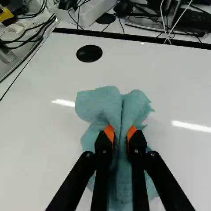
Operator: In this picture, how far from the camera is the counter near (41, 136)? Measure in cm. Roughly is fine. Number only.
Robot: 24
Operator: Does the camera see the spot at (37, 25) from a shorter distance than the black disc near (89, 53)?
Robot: no
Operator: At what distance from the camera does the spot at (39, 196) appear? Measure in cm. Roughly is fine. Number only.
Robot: 19
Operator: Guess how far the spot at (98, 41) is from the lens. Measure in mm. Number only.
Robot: 388
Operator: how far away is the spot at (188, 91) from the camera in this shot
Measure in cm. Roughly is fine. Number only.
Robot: 26
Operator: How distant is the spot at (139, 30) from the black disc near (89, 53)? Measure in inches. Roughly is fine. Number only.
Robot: 9
